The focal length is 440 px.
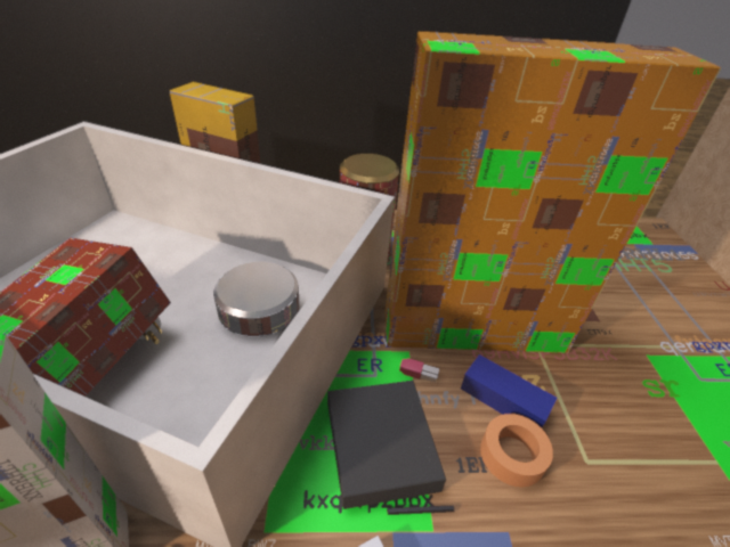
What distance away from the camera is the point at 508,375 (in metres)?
0.394

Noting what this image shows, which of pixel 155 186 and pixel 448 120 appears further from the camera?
pixel 155 186

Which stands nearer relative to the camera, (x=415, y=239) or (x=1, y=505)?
(x=1, y=505)

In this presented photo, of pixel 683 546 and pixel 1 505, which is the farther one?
pixel 683 546

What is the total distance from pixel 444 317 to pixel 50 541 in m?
0.318

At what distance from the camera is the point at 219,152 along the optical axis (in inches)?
19.39

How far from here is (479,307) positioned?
1.328 ft

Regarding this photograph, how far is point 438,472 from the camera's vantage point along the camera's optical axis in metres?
0.322

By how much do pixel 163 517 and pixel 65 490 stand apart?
0.107 m

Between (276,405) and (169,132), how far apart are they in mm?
816

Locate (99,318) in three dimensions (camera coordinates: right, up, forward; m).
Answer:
(-0.211, -0.036, 0.348)

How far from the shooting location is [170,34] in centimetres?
80.1

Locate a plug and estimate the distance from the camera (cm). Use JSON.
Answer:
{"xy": [419, 369], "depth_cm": 40.7}

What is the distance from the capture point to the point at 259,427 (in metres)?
0.270

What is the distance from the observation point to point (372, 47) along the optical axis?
82.3cm

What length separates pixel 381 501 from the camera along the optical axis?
32.2 cm

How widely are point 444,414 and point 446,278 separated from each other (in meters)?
0.120

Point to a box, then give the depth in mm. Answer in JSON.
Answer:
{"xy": [527, 182], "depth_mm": 323}

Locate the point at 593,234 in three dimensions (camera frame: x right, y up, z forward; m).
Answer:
(0.185, 0.032, 0.353)
